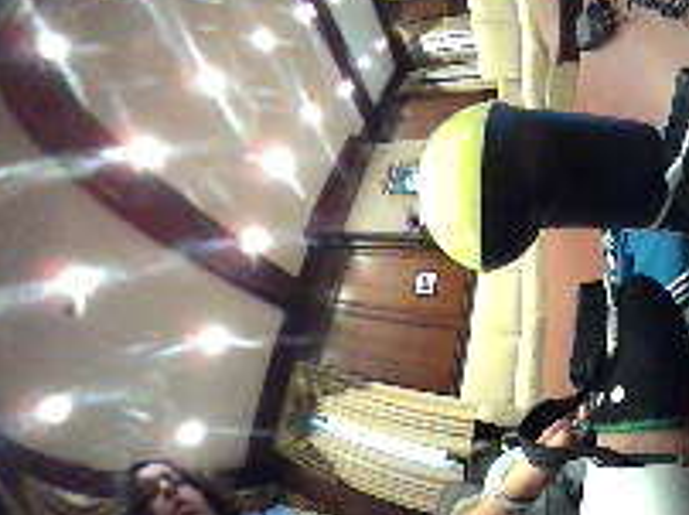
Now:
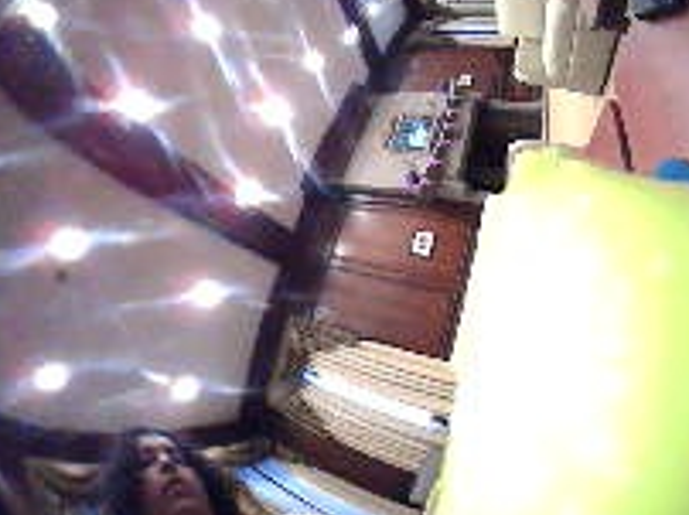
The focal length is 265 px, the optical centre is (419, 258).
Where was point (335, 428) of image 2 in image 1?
[345, 472]
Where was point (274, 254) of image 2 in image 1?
[279, 300]
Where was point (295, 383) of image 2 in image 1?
[302, 428]
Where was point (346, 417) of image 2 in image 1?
[356, 461]
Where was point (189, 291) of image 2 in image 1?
[196, 333]
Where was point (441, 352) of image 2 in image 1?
[451, 389]
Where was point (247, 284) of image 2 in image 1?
[253, 329]
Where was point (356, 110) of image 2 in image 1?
[354, 161]
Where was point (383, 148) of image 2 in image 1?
[382, 195]
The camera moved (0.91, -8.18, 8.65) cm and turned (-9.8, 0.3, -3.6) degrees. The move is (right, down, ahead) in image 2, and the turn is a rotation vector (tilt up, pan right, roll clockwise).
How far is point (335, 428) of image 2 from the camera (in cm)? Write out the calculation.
Same point in image 1: (345, 472)
Lens distortion: too large to triangulate
Depth by eye ~ 333.3 cm
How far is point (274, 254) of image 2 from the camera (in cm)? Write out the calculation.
Same point in image 1: (279, 300)
Lens distortion: too large to triangulate
Depth by eye ~ 414.2 cm
